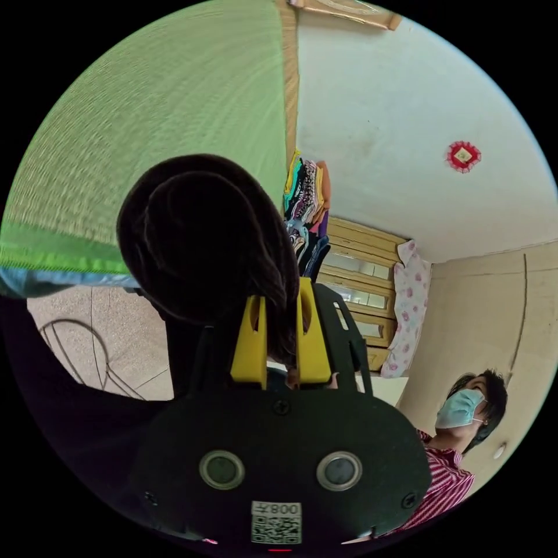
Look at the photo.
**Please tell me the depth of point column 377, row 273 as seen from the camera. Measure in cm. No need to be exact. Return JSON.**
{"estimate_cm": 180}

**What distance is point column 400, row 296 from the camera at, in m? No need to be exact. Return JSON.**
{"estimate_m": 1.67}

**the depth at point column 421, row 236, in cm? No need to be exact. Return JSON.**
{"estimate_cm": 154}

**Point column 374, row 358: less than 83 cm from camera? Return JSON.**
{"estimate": false}

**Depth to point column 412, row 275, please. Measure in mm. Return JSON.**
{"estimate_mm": 1700}

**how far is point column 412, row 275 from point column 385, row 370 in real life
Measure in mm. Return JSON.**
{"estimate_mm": 1249}

